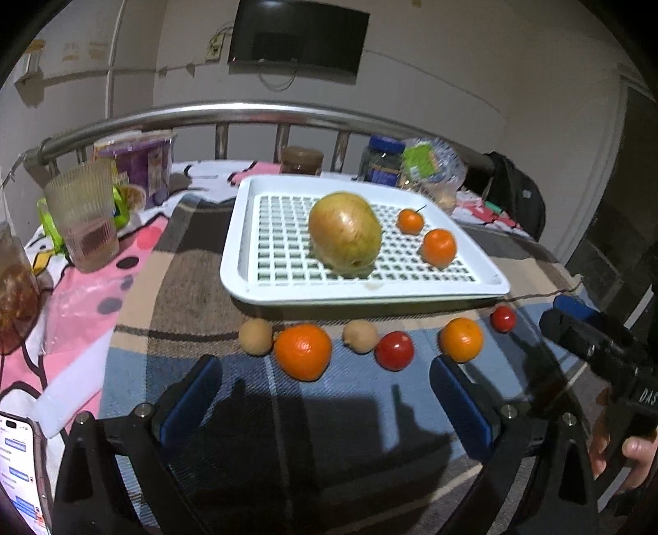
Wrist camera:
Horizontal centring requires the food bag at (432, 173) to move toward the left.
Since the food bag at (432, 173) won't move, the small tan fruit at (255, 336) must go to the right in the image to meet it.
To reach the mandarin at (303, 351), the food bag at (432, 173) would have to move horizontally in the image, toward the left.
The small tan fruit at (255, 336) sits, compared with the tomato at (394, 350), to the left in the photo.
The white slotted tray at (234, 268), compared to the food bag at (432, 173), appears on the left side in the image.
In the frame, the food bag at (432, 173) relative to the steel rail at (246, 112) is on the right.
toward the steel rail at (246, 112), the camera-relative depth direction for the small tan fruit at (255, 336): farther
